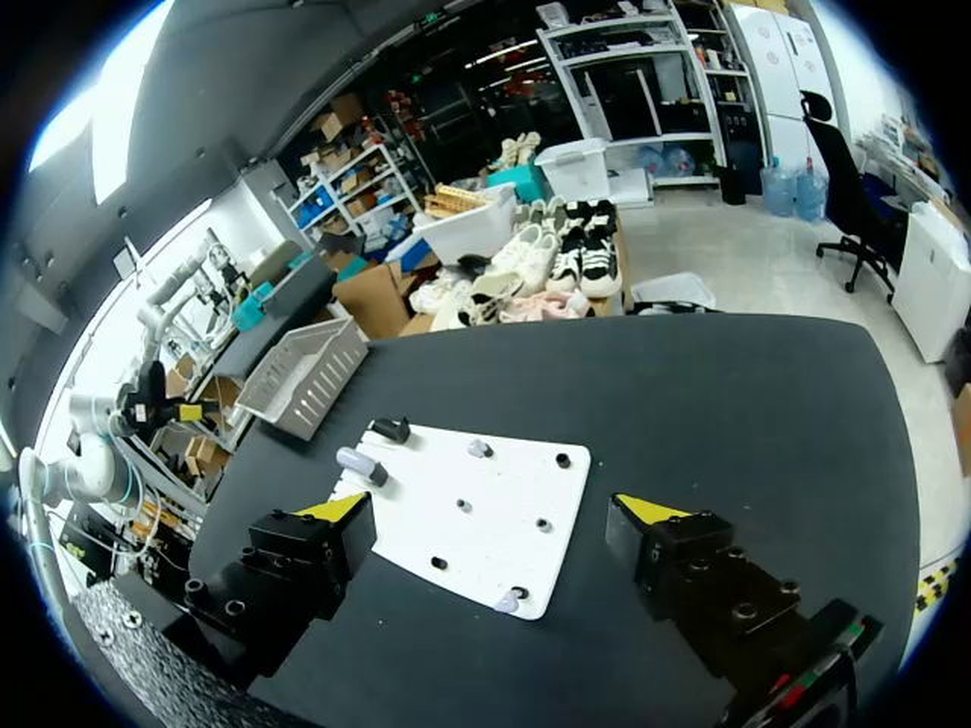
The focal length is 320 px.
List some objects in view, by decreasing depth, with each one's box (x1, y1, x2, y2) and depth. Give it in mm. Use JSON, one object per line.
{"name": "cardboard box", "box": [346, 191, 376, 217], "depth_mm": 3280}
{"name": "cardboard box", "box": [340, 167, 373, 194], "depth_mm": 2960}
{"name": "cardboard box", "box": [334, 265, 410, 340], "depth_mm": 1591}
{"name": "white plastic bin", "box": [413, 182, 516, 265], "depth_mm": 1143}
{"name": "white plastic bin", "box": [536, 138, 610, 202], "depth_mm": 1076}
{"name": "white sneaker", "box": [489, 224, 543, 273], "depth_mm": 957}
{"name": "white sneaker", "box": [516, 234, 560, 296], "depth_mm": 915}
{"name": "black and white sneaker", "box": [546, 228, 586, 293], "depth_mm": 843}
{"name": "white sneaker", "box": [457, 271, 523, 326], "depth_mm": 817}
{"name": "black and white sneaker", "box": [580, 235, 622, 299], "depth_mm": 776}
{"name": "gray plastic basket", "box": [237, 320, 369, 440], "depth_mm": 548}
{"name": "white pegboard", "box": [331, 425, 590, 620], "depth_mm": 272}

